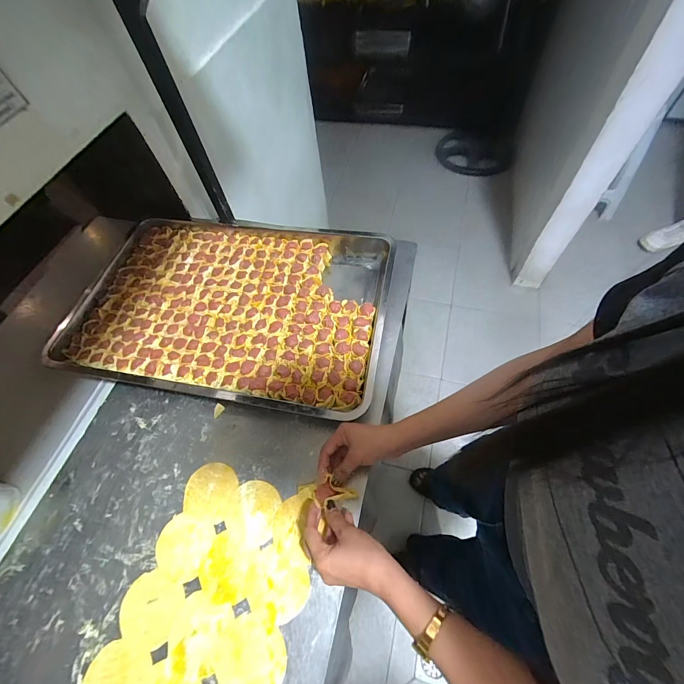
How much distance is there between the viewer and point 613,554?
0.167m

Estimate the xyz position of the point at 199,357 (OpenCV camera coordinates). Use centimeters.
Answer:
(-24.8, 2.6, 56.7)

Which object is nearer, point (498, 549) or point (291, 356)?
point (498, 549)

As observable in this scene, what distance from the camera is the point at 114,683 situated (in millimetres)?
389

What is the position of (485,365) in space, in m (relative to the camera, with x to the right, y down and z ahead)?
(0.625, 0.102, 1.420)

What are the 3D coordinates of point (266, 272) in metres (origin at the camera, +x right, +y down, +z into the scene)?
(-0.152, -0.139, 0.653)

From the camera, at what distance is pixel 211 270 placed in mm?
673

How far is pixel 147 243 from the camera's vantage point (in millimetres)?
725

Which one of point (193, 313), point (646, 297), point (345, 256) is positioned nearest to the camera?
point (646, 297)

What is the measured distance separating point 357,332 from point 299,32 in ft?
4.588

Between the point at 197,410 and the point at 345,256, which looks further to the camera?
the point at 345,256

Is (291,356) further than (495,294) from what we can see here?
No

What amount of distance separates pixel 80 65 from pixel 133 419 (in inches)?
23.24

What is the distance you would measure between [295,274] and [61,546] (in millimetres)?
556

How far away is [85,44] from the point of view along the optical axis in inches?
20.23

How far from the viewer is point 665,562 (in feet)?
0.490

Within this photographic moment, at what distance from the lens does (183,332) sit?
0.598 meters

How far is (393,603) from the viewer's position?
32.8 centimetres

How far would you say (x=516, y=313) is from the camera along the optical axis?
1522mm

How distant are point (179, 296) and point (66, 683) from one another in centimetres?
55.9

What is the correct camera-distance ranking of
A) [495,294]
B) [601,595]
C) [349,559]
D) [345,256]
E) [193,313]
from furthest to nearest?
[495,294] → [345,256] → [193,313] → [349,559] → [601,595]

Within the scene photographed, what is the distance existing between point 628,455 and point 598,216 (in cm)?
200.6

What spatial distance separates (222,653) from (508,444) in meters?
0.433
